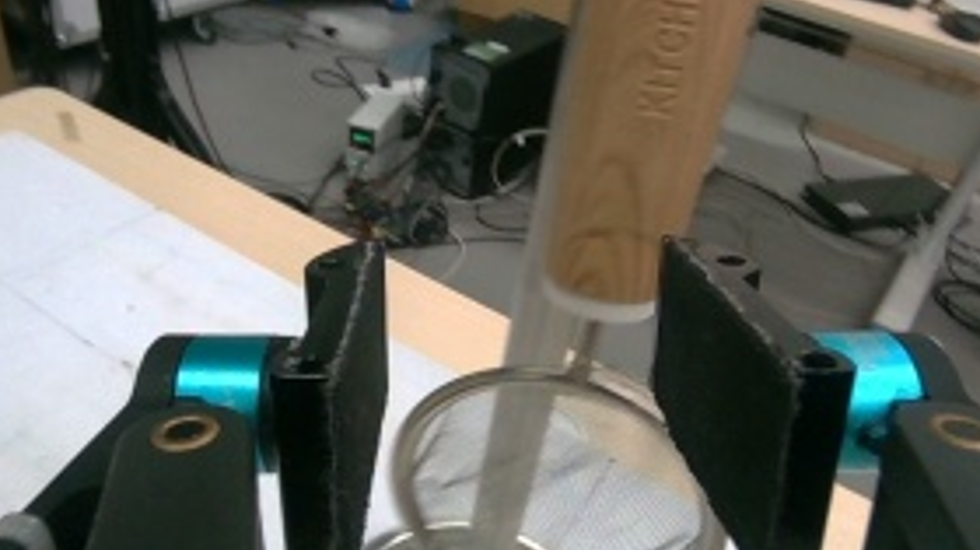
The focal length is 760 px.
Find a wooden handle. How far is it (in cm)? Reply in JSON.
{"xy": [670, 89], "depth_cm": 16.2}
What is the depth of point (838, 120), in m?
1.697
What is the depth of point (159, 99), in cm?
147.0
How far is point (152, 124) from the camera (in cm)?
148.8
